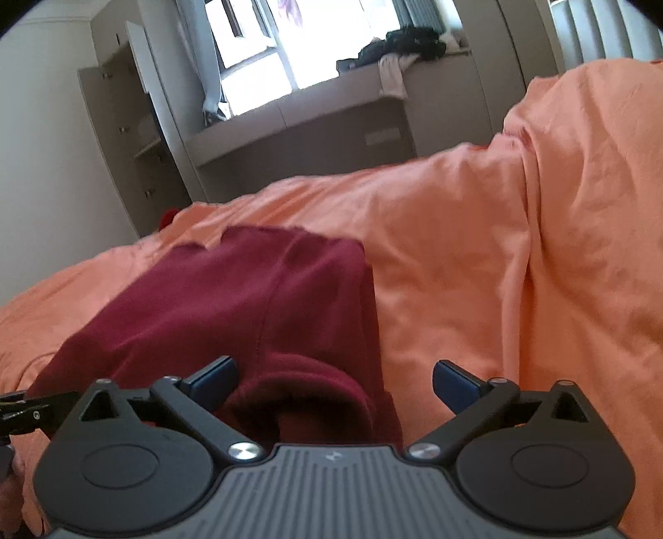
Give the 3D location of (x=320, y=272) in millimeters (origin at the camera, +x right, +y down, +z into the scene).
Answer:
(-9, -9, 174)

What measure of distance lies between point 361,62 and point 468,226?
5.398 ft

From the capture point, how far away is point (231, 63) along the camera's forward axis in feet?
6.200

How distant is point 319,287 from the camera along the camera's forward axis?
0.170 m

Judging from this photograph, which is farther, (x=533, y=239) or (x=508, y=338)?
(x=533, y=239)

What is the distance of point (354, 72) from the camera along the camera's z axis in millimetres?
1365

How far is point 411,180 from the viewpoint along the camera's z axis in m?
0.345

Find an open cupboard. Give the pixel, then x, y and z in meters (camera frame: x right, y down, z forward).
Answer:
(124, 137), at (-1.553, -1.102, 1.668)

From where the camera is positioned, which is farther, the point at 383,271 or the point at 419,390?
the point at 383,271

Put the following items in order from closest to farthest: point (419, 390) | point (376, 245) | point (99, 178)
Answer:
point (419, 390), point (376, 245), point (99, 178)

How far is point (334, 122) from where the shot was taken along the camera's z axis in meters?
1.943

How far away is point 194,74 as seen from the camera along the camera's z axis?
173.8cm

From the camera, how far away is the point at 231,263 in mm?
215

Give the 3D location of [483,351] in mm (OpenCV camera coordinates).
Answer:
(97, 42, 184)

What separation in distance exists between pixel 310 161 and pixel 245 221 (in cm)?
174.9

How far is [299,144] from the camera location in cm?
204.8

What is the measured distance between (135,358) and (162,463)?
0.115 meters

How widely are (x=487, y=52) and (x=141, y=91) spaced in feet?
8.145
